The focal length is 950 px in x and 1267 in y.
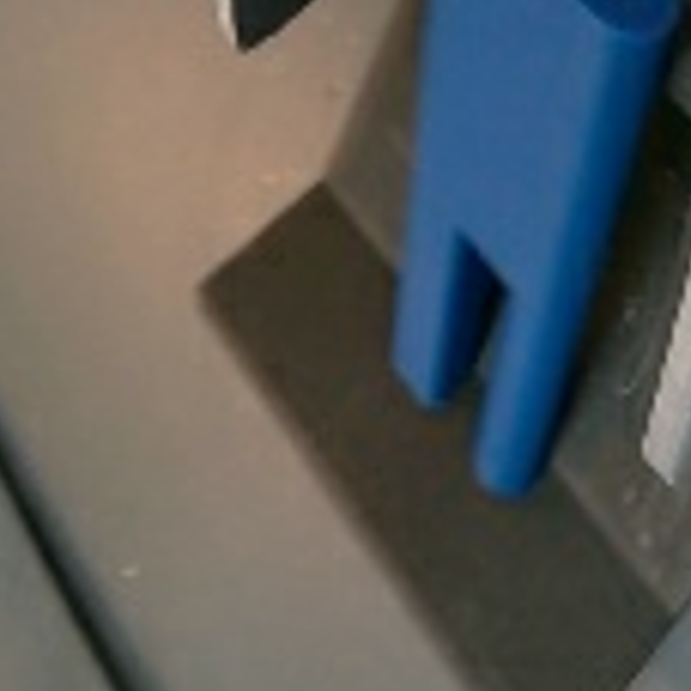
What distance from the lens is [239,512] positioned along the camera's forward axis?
282mm

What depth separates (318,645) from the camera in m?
0.267

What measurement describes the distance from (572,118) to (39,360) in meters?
0.242

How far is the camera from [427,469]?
0.213 metres

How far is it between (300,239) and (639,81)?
119mm

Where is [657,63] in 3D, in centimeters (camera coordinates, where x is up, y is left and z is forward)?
(3.0, -4.4, 13.2)

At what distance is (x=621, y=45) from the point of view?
12.8cm

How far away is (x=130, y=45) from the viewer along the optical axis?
297 mm

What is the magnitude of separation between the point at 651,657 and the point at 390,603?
7.1cm

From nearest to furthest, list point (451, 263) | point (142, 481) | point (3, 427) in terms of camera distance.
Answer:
point (451, 263), point (142, 481), point (3, 427)

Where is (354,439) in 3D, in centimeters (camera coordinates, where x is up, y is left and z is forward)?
(-1.6, -0.2, 21.6)

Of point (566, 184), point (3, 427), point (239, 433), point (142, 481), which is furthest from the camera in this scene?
point (3, 427)

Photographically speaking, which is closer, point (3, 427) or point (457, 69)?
point (457, 69)

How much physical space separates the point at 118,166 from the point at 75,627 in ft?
0.377

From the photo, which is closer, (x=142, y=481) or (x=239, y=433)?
(x=239, y=433)

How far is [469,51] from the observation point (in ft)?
0.502

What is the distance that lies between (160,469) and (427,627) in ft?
0.416

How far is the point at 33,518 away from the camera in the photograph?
0.343 metres

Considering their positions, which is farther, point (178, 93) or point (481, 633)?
point (178, 93)

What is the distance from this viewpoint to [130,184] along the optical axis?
0.301 m

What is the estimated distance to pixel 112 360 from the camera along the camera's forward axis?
31.2 cm

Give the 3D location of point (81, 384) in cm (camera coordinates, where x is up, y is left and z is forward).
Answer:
(-1.0, 8.7, 32.2)
